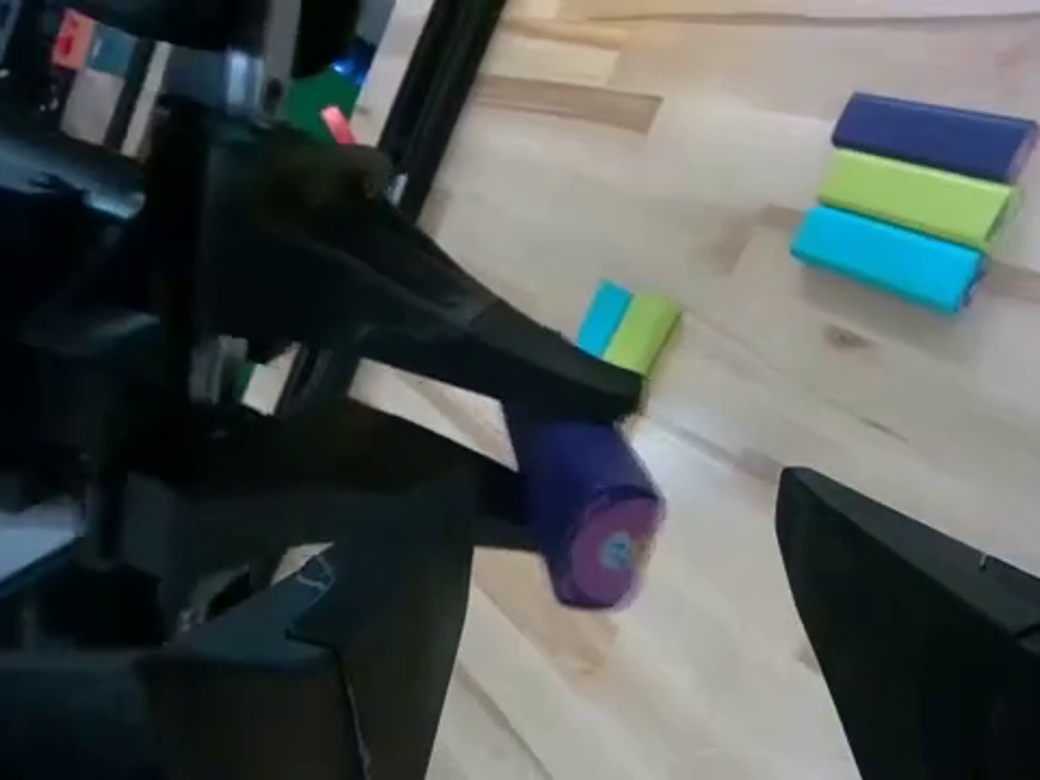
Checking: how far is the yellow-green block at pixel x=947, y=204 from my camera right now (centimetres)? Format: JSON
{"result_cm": 26.9}
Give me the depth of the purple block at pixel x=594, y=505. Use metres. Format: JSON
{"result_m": 0.109}
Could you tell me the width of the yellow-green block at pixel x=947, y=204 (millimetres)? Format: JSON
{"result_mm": 25}
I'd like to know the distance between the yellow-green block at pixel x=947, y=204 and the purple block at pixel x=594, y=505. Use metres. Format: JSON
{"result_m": 0.230}
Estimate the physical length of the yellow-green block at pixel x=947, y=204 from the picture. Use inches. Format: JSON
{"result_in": 2.9}
